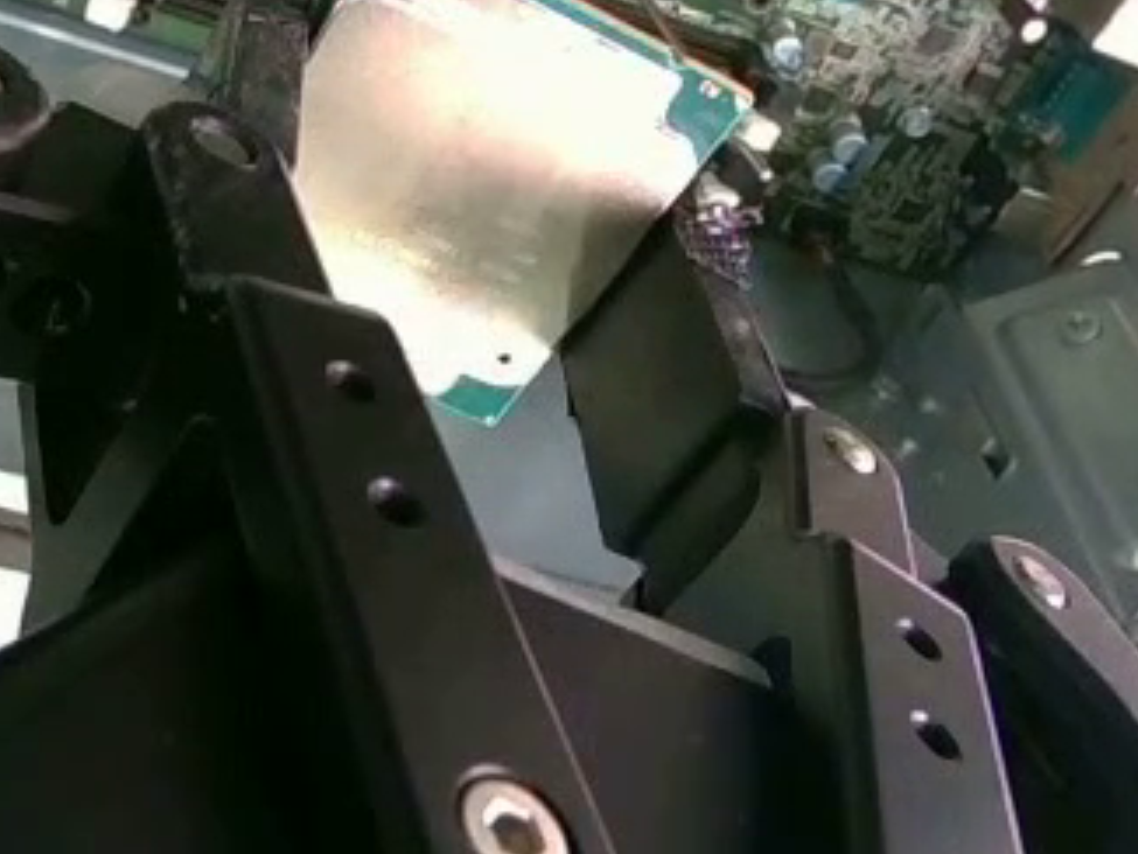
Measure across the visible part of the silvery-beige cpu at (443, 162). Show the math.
Actual size ≈ 4.0 cm
Edge pixels: (301, 83), (622, 263)
Size in the image = √((622 - 301)² + (263 - 83)²) = 368 px
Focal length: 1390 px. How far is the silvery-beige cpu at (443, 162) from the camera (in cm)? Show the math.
Distance = focal length · actual size / size in the image = 1390 · 4.0 / 368 = 15.1 cm
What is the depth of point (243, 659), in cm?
7.5
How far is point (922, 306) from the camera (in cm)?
32.7
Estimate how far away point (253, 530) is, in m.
0.080
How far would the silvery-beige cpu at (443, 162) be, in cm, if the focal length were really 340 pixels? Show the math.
Distance = focal length · actual size / size in the image = 340 · 4.0 / 368 = 3.7 cm
